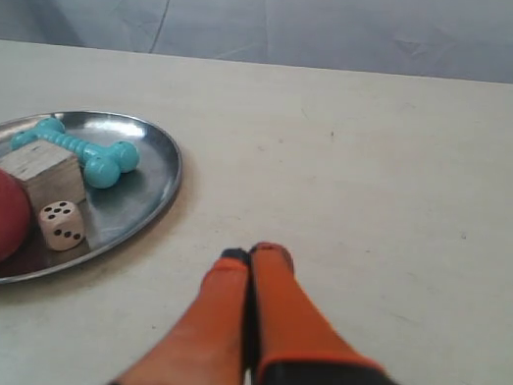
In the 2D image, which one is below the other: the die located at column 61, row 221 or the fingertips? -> The fingertips
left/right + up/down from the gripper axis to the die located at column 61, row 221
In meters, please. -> 0.144 meters left and 0.106 meters down
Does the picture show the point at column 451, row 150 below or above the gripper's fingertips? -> Above
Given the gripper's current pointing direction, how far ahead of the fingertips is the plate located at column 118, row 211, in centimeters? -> Approximately 28.3 centimeters
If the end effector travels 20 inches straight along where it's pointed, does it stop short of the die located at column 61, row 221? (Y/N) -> N
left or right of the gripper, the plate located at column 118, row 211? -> Left
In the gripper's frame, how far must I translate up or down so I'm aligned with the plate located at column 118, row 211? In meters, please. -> 0.123 meters down
